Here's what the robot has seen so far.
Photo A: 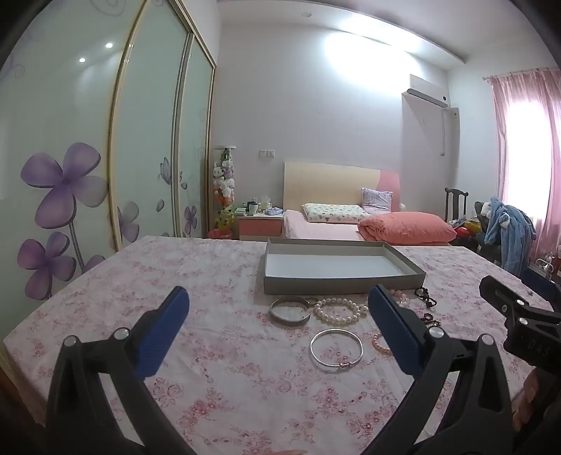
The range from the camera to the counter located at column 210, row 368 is 196 mm.
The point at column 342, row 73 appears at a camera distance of 2111 mm.
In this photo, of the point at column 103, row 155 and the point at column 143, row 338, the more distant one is the point at column 103, row 155.
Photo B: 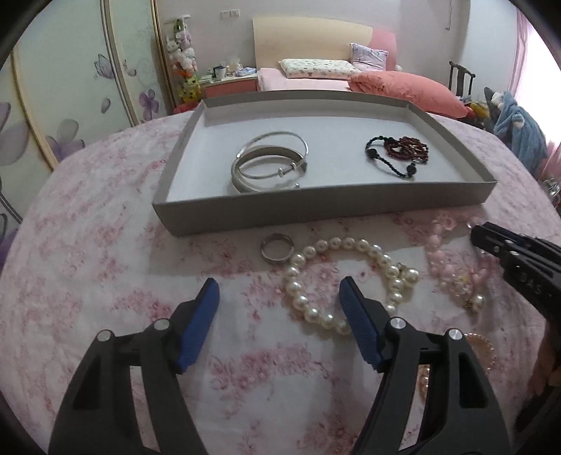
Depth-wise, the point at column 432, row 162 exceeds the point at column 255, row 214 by 67 mm.
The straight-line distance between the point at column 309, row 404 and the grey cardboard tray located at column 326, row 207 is 121 mm.
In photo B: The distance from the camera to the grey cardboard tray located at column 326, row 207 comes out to 141 mm.
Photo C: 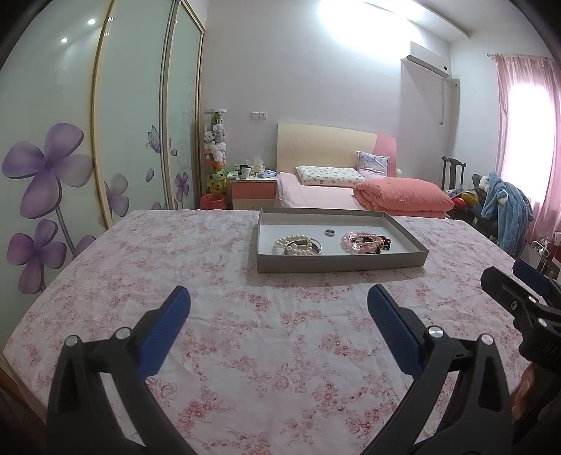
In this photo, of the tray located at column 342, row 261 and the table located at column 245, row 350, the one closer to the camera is the table.
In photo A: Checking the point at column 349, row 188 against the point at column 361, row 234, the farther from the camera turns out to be the point at column 349, row 188.
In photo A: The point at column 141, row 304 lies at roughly 284 mm from the camera.
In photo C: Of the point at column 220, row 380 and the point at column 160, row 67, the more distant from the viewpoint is the point at column 160, row 67.
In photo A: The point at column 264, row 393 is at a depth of 171 mm.
